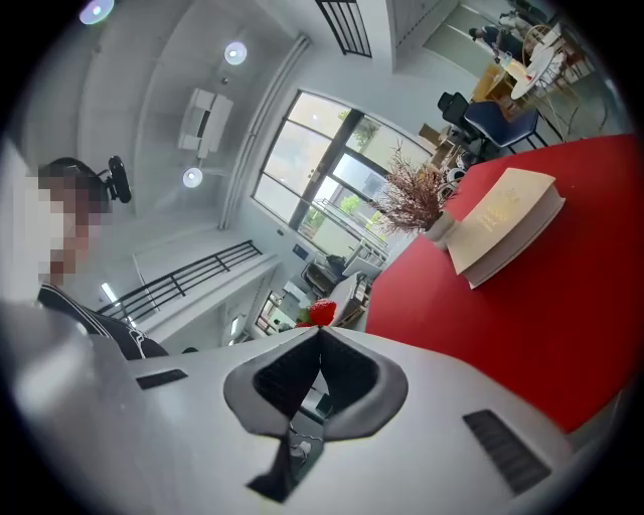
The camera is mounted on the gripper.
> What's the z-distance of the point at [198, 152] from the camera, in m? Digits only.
2.656
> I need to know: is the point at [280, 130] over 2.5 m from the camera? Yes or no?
Yes
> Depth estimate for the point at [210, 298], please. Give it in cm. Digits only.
267.9
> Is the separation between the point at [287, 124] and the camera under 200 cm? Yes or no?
No
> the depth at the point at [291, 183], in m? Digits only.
3.997
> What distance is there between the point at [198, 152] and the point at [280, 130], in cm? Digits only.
226.3
